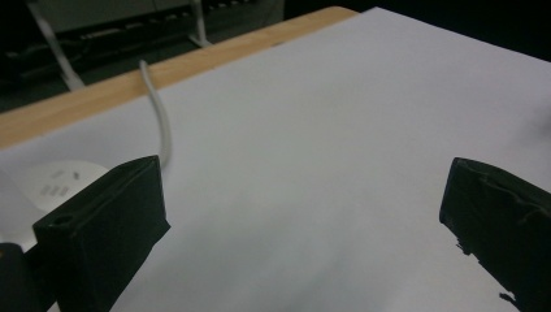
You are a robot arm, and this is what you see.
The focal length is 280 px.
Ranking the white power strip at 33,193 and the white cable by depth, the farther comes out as the white cable.
